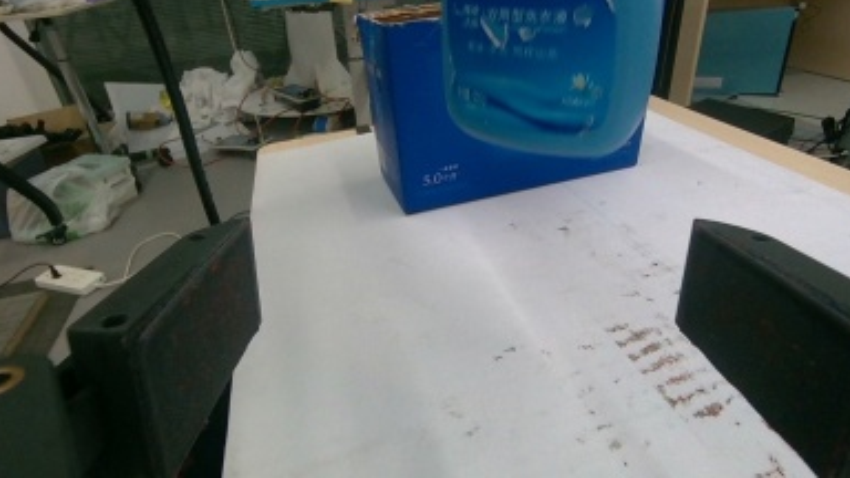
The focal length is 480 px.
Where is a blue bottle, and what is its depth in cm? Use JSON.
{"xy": [552, 7], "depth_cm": 15.4}
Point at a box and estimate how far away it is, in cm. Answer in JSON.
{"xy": [443, 169], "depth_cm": 42.7}
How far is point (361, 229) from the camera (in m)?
0.427
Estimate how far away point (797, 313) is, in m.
0.067
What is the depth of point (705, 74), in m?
2.761
